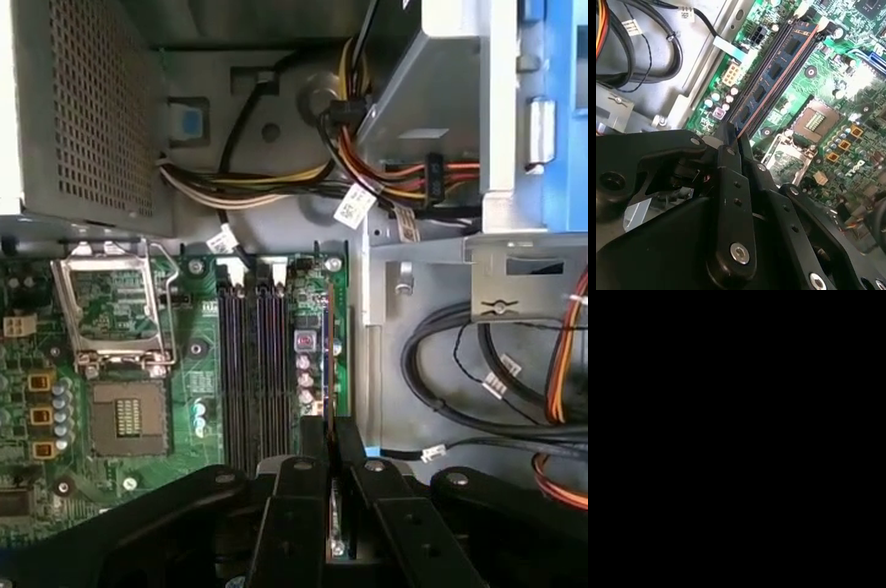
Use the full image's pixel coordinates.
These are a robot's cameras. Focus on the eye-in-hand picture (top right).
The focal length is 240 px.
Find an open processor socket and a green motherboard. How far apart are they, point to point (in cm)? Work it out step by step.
Open processor socket: pixel (814, 118), depth ≈ 25.5 cm
Green motherboard: pixel (869, 121), depth ≈ 25.6 cm
Difference in the image plane ≈ 6.1 cm
Depth difference = 25.6 − 25.5 = 0.1 cm
Total distance = √(difference in the image plane² + depth difference²) = √(6.1² + 0.1²) = 6.1 cm
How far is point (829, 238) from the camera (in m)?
0.09
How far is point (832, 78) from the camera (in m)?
0.23
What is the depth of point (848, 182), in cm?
29.8
